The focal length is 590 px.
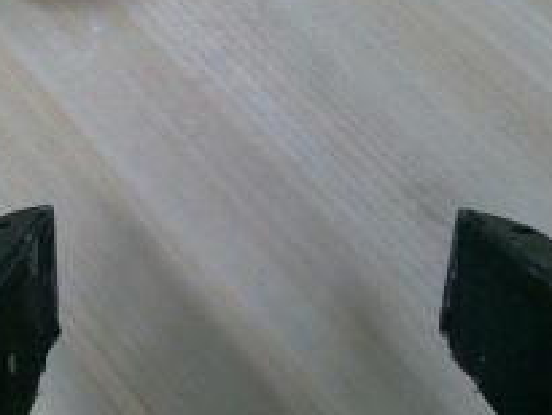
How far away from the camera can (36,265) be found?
80 millimetres

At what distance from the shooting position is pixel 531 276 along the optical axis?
0.080 meters

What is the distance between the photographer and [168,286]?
12.5cm

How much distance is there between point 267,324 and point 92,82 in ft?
0.227

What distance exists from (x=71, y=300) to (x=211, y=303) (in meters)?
0.030

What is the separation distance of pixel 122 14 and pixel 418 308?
0.096m

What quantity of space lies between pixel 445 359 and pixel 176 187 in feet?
0.221

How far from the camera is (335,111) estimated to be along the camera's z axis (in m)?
0.138

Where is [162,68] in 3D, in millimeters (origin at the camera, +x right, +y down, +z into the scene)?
(-27, -33, 137)

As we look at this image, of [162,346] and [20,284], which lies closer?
[20,284]

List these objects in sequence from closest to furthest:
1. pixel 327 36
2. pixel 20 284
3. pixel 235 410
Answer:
pixel 20 284 → pixel 235 410 → pixel 327 36

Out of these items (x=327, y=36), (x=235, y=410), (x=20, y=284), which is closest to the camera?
(x=20, y=284)

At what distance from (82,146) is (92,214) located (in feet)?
0.054

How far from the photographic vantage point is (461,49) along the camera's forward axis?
0.471ft

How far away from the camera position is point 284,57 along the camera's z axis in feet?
0.459

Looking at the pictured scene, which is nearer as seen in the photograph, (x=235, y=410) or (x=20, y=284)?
(x=20, y=284)

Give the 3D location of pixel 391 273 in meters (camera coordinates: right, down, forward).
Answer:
(0.024, 0.014, 0.130)

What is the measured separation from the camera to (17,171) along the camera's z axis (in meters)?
0.127

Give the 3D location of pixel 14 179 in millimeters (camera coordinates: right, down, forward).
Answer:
(-60, -6, 127)

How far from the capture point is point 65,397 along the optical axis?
0.118 meters

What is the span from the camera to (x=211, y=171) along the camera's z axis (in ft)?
0.432
